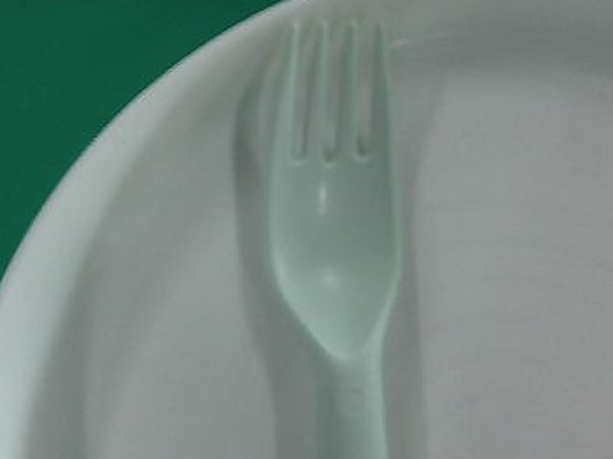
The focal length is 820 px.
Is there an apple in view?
No, there isn't.

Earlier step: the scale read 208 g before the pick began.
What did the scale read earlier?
The scale read 208 g.

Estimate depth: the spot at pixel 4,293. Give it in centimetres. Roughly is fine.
13 cm

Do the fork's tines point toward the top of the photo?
Yes, they do.

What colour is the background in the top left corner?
Dark green.

